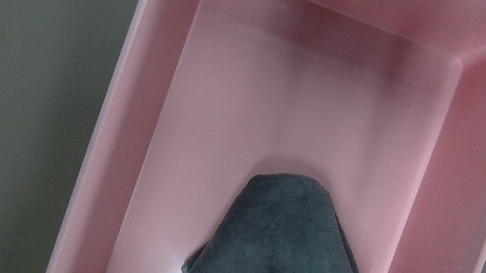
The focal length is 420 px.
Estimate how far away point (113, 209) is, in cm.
30.8
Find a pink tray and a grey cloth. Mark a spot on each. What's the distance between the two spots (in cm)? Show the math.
Pink tray: pixel (389, 88), depth ≈ 34.6 cm
Grey cloth: pixel (278, 247), depth ≈ 29.5 cm
Gap across the image ≈ 15.7 cm
Depth gap = 34.6 − 29.5 = 5.1 cm
Straight-line distance = √(gap across the image² + depth gap²) = √(15.7² + 5.1²) = 16.5 cm
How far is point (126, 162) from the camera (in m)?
0.301
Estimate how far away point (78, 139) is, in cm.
33.9
